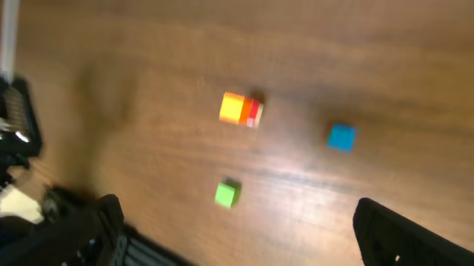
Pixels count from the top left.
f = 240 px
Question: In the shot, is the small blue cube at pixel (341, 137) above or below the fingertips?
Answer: Above

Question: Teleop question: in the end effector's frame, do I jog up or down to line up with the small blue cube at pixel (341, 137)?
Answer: Down

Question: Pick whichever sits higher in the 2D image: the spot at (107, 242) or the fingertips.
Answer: The fingertips

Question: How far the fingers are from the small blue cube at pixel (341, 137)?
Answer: About 0.218 m

